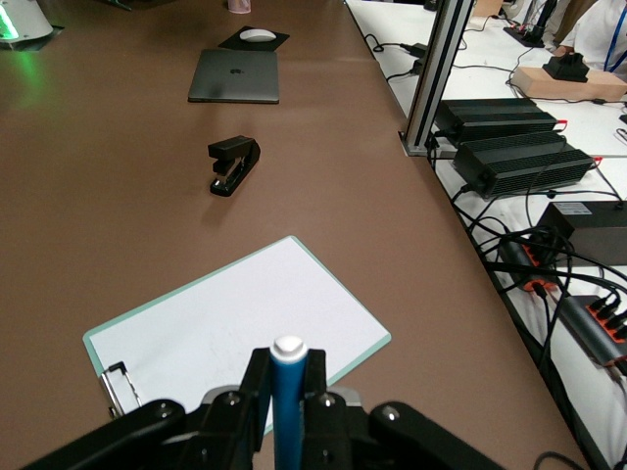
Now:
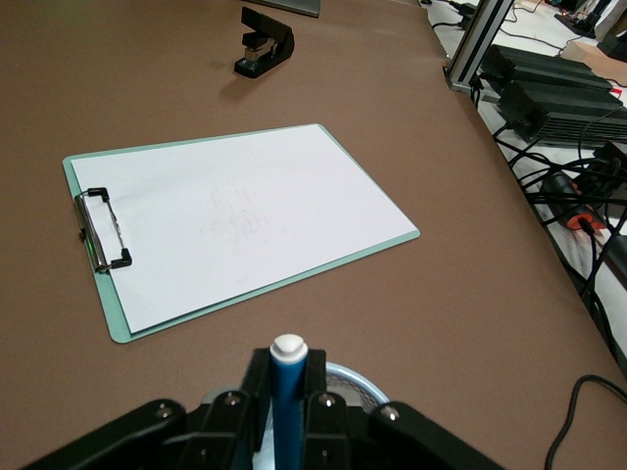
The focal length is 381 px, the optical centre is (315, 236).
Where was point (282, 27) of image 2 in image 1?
[246, 144]
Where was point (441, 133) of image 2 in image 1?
[403, 213]
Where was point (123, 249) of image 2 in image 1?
hidden
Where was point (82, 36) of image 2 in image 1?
[75, 191]
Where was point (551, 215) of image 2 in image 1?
[510, 281]
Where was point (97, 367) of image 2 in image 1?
out of view
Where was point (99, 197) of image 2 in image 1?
[118, 370]
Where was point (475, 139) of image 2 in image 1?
[435, 212]
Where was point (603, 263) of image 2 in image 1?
[558, 322]
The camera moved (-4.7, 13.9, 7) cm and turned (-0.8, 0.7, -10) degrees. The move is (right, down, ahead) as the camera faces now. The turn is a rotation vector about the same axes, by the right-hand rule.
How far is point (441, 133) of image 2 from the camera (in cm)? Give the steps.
Match in image 1: (403, 213)
Lens distortion: small
With the camera's turn undone = (403, 213) rotated by (0.8, -0.7, 10) degrees = (401, 223)
Shift in y = 223 − 133 = 90 px
Pixels from centre = 223 − 236 = -13 px
Depth = (focal length × move down − pixels from centre × move ahead) / shift = (381 × 13.9 − (-13) × 7) / 90 = (5295.9 − (-91)) / 90 = 5386.9 / 90 = 59.9 cm
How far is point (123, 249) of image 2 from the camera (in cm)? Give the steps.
Match in image 1: hidden, so can't triangulate
Depth ≈ 30.9 cm
